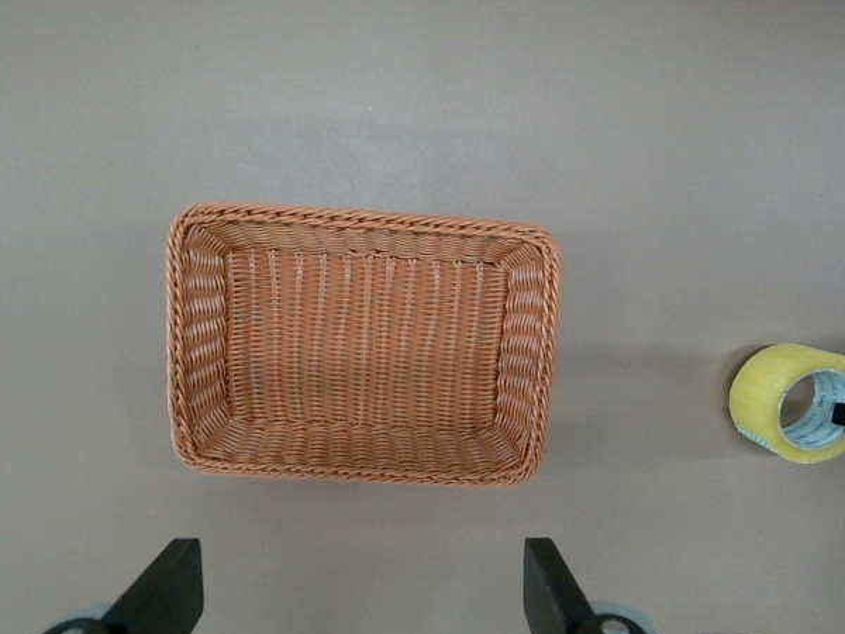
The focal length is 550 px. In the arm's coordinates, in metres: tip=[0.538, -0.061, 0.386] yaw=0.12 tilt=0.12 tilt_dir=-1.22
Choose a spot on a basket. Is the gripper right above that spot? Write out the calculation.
Basket: at (371, 345)
Where the gripper would land: (377, 329)
Offset right in the image ≈ -0.007 m
Offset up in the image ≈ -0.015 m
Image right, in the arm's axes = (cos(yaw), sin(yaw)) = (cos(0.12), sin(0.12)) = (0.993, 0.120)
Image up, in the arm's axes = (-sin(yaw), cos(yaw)) = (-0.120, 0.993)
Move = offset right * image right + offset up * image up = -0.007 * (0.993, 0.120) + (-0.015) * (-0.120, 0.993) = (-0.005, -0.016) m
Target = tip + move = (0.538, -0.061) + (-0.005, -0.016) = (0.533, -0.077) m
Distance to move = sqrt((-0.005)^2 + (-0.016)^2) = 0.017 m
Lined up (within 0.02 m)? 0.017 < 0.02, so yes
